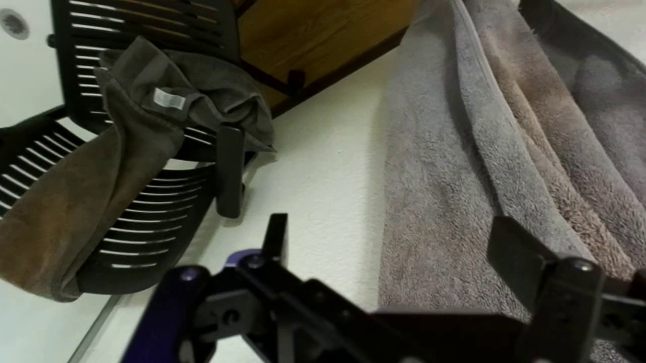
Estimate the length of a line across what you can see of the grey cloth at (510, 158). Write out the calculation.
Real span ≈ 24.8 cm
Endpoints: (386, 154), (613, 163)
Apparent span = √((613 − 386)² + (163 − 154)²) = 227 px
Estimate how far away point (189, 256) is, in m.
0.91
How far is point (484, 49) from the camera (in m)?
0.46
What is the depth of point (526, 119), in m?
0.34
